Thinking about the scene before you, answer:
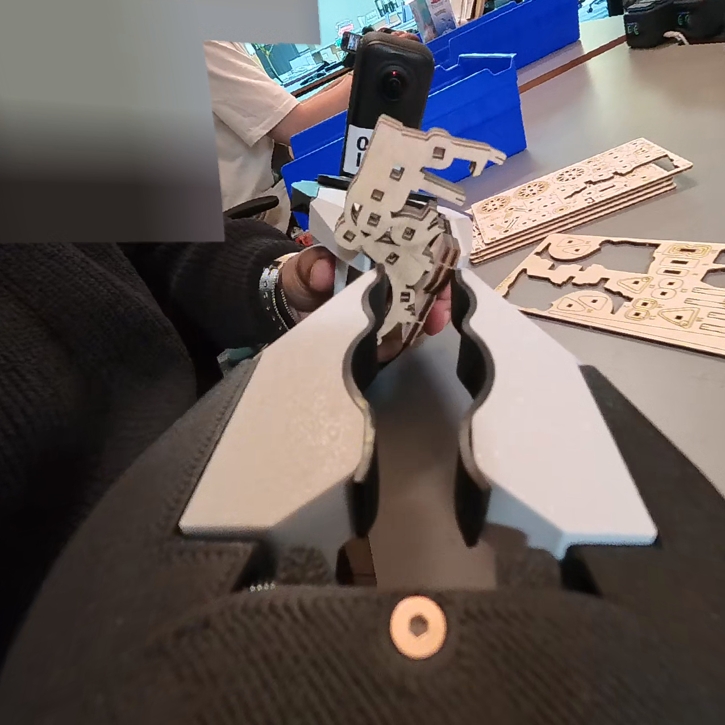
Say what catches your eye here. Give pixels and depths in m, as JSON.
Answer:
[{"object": "punched-out parts sheet", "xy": [661, 297], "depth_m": 0.236}]

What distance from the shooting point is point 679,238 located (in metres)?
0.27

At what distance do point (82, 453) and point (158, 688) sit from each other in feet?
0.74

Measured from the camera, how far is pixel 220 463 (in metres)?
0.08

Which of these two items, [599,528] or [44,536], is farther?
[44,536]

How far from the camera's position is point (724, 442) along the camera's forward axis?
171 mm

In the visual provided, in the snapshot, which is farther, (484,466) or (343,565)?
(343,565)

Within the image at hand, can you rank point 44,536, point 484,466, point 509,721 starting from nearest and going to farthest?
point 509,721 → point 484,466 → point 44,536

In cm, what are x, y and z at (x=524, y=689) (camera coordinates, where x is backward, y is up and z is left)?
(-4.8, -3.2, -1.7)

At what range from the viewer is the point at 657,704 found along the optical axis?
0.04m

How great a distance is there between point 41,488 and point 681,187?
42.4 cm

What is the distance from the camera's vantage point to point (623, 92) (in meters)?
0.50

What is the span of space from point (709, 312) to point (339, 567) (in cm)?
22.3

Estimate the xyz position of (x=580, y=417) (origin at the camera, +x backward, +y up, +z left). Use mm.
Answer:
(-78, -9, -39)

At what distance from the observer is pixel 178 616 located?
0.202 ft

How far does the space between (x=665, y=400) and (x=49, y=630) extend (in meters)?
0.22

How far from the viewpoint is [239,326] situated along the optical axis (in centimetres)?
36.6

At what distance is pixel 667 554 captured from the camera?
0.195 ft
